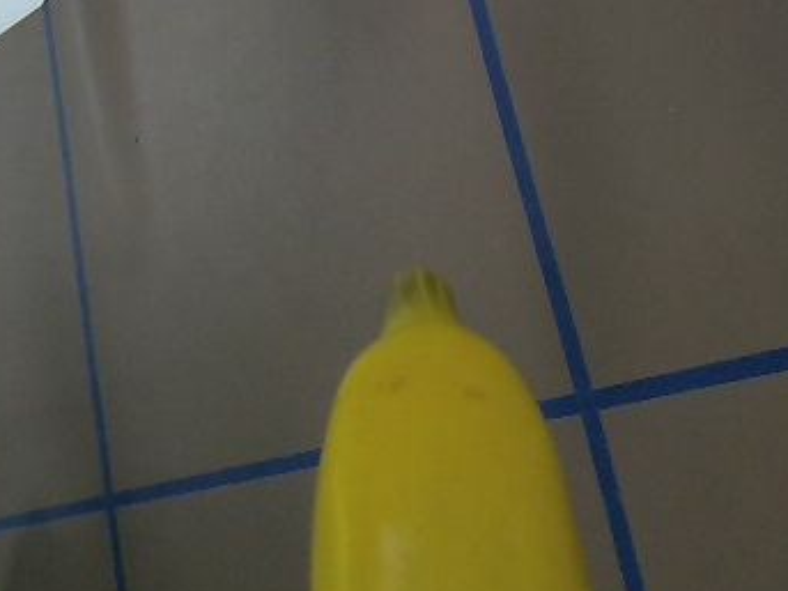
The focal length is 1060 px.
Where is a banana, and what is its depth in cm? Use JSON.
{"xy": [453, 589], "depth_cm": 12.2}
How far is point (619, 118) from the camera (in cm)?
53.1
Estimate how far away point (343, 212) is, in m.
0.643
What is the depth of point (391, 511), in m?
0.131
